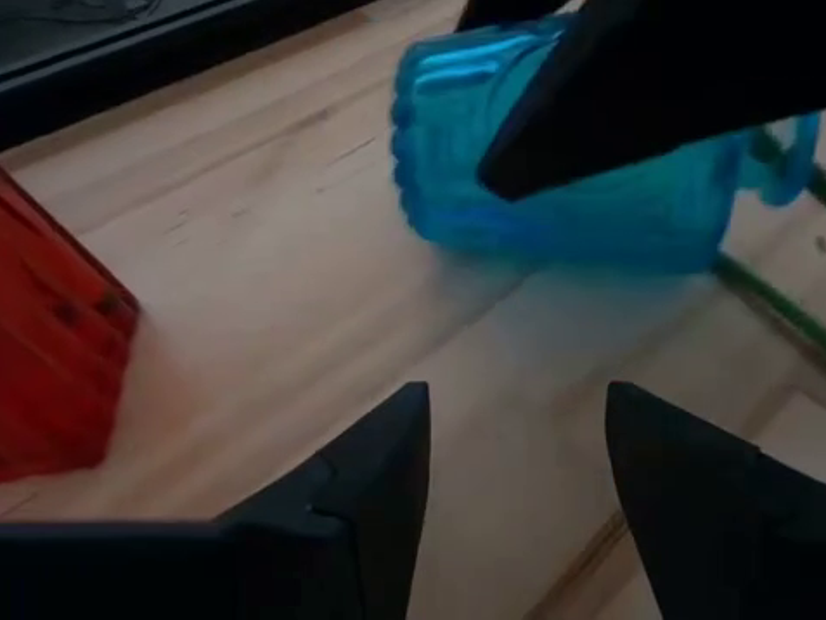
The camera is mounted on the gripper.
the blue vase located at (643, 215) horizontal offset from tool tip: Right 2.7 cm
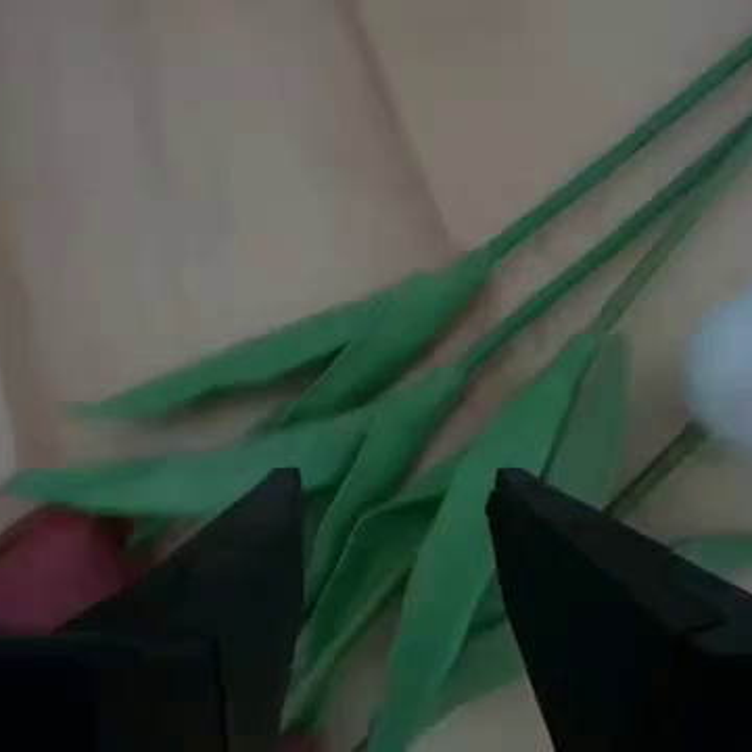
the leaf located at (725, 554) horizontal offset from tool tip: Right 7.3 cm
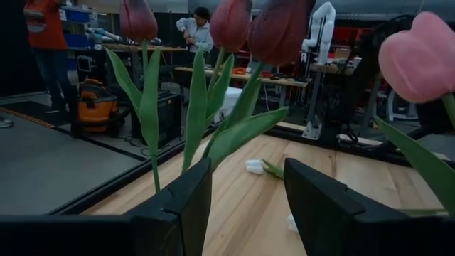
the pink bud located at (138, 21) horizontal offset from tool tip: Left 9.7 cm
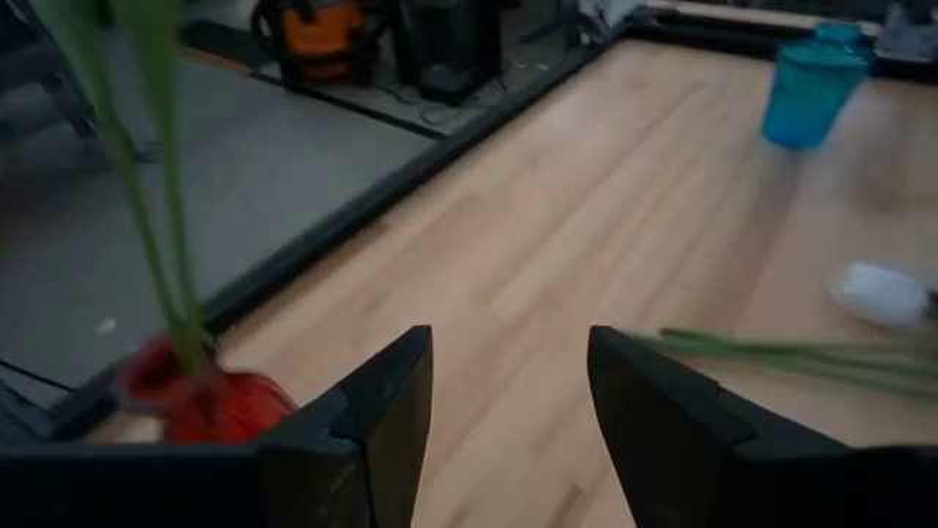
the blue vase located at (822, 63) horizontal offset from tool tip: Right 27.4 cm
